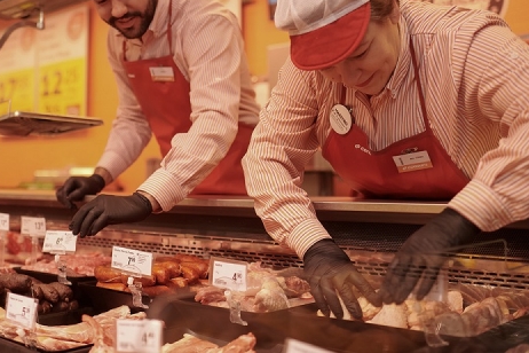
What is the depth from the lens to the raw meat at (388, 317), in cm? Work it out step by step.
Edge pixels: (368, 321), (407, 321)
Physical span parallel to the image plane ≈ 8.6 cm
Span in the image = 407 - 368 = 39 px
Focal length ≈ 660 px
Depth = focal length * physical span / span in the image = 660 * 8.6 / 39 = 145.5 cm
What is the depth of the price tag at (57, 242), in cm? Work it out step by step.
Edge pixels: (43, 242), (76, 242)
Physical span parallel to the image plane ≈ 12.3 cm
Span in the image = 76 - 43 = 33 px
Depth = focal length * physical span / span in the image = 660 * 12.3 / 33 = 246.0 cm
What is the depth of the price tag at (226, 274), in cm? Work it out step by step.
Edge pixels: (208, 274), (247, 274)
Physical span parallel to the image plane ≈ 10.2 cm
Span in the image = 247 - 208 = 39 px
Depth = focal length * physical span / span in the image = 660 * 10.2 / 39 = 172.6 cm
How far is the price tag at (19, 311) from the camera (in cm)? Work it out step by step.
Edge pixels: (26, 296), (26, 329)
Physical span parallel to the image plane ≈ 9.3 cm
Span in the image = 329 - 296 = 33 px
Depth = focal length * physical span / span in the image = 660 * 9.3 / 33 = 186.0 cm
